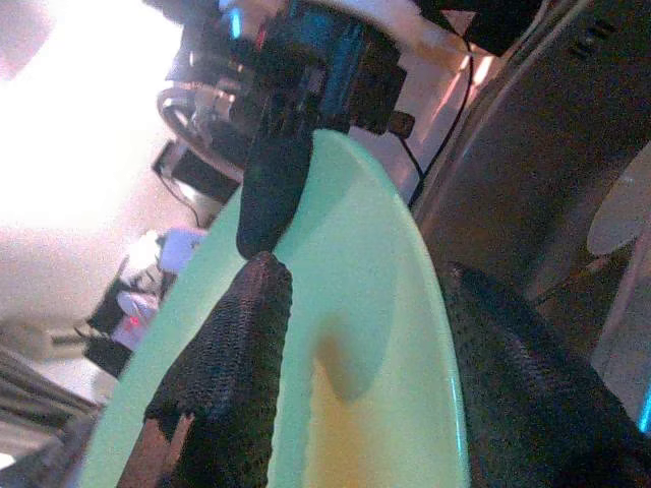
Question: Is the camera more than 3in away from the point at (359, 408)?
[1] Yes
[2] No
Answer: [1] Yes

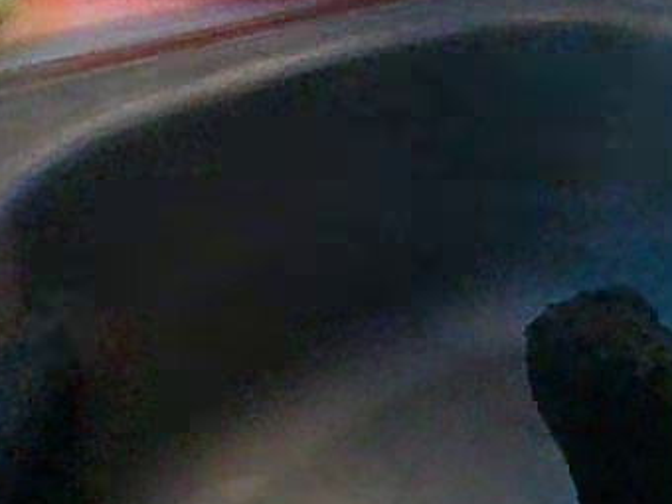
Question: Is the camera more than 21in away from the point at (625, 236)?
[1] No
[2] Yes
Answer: [1] No

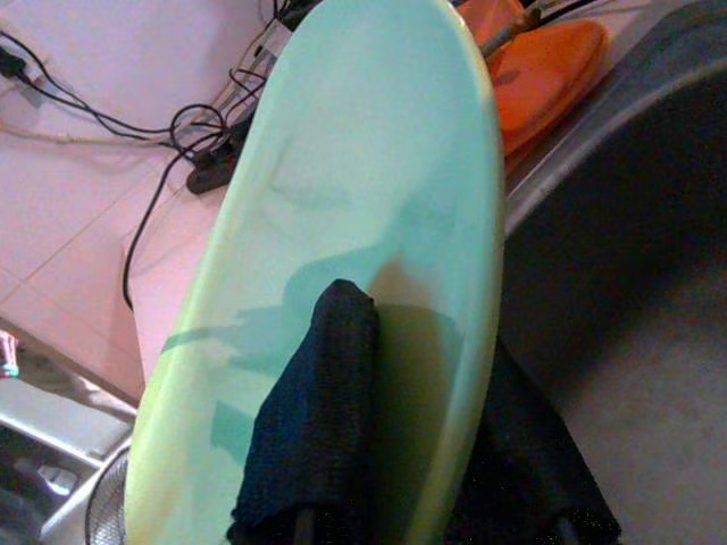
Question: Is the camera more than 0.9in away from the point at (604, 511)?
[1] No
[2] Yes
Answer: [2] Yes

